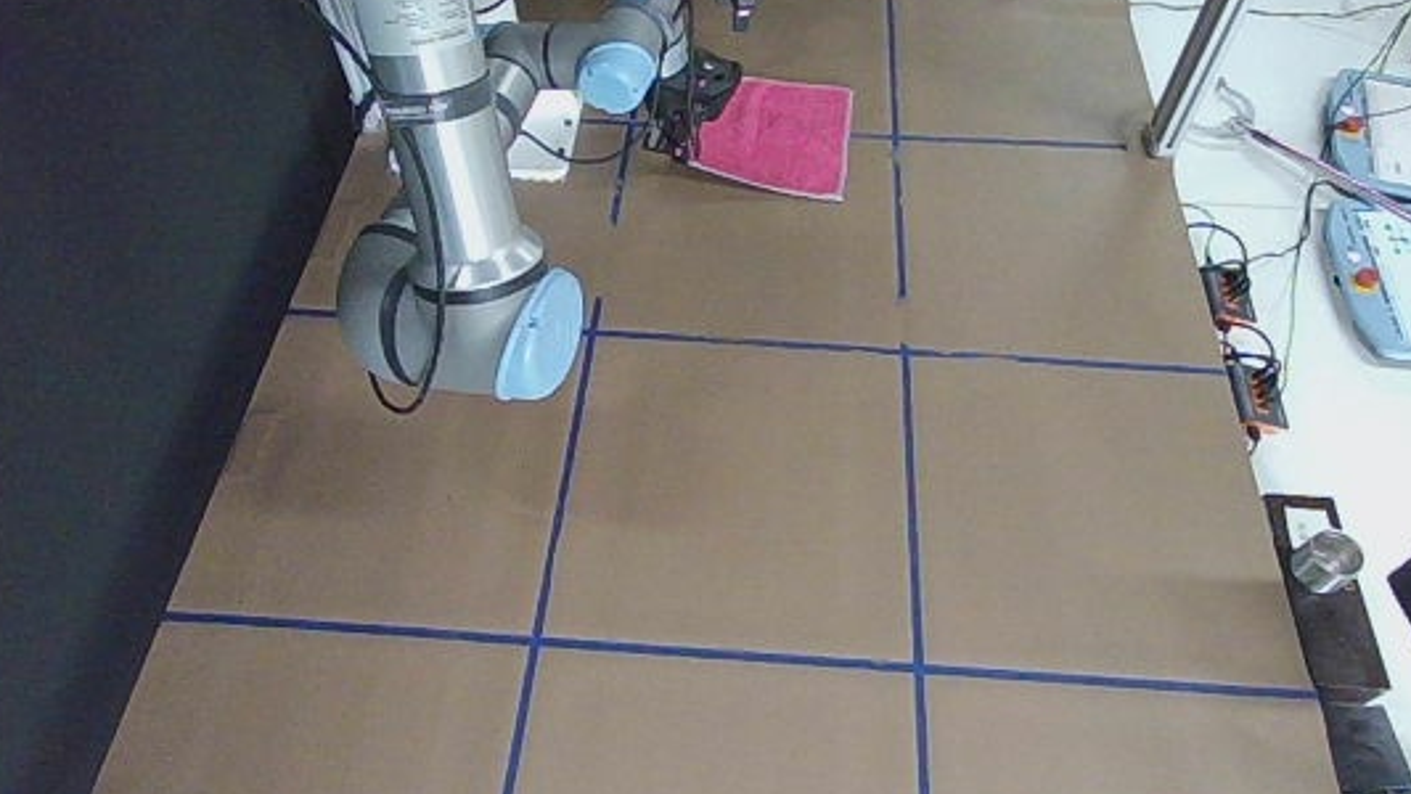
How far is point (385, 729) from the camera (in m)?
0.971
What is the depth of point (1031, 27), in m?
1.624
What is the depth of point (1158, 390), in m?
1.205
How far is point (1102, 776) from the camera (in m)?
0.945
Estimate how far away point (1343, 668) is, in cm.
104.2
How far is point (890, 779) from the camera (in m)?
0.944
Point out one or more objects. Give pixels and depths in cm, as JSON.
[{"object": "grabber stick with claw", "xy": [1248, 128], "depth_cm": 162.2}, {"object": "metal cup", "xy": [1324, 562], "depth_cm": 108.0}]
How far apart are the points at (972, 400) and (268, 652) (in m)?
0.836
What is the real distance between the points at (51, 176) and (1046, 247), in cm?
115.7
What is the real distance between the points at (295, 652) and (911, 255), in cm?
89.2
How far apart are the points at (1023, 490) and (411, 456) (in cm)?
71.3
